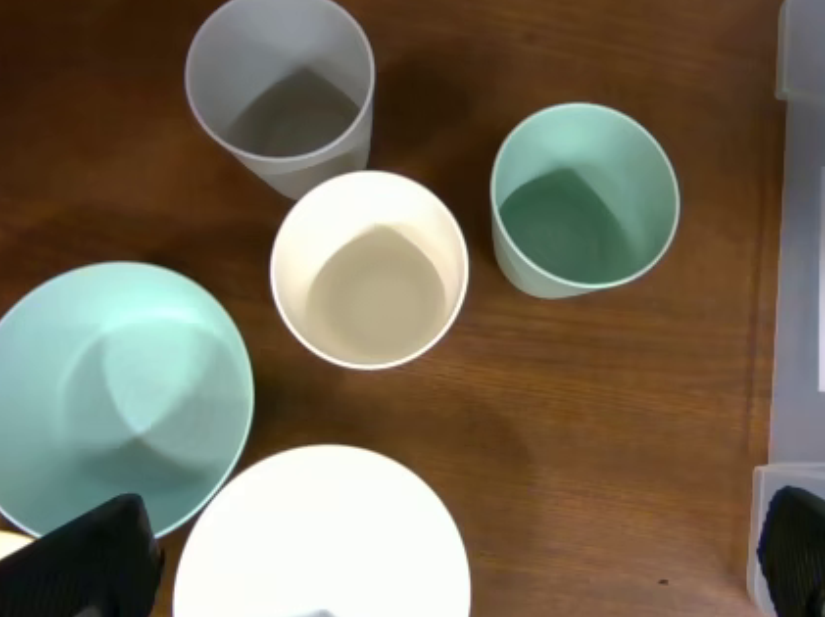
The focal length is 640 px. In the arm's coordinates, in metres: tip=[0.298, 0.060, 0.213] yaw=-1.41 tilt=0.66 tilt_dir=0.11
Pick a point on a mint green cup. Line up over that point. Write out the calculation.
Mint green cup: pixel (584, 181)
Going straight down, the gripper lands at: (444, 462)
Offset right in the image ≈ 0.067 m
Offset up in the image ≈ 0.137 m
Image right, in the arm's axes = (cos(yaw), sin(yaw)) = (cos(-1.41), sin(-1.41)) = (0.160, -0.987)
Image up, in the arm's axes = (-sin(yaw), cos(yaw)) = (0.987, 0.160)
Move = offset right × image right + offset up × image up = 0.067 × (0.160, -0.987) + 0.137 × (0.987, 0.160) = (0.146, -0.044) m
Target = tip + move = (0.298, 0.060) + (0.146, -0.044) = (0.444, 0.016) m
Length of the move = √(0.146² + (-0.044)²) = 0.152 m
Already lined up (within 0.02 m)? 0.152 ≥ 0.02, so no
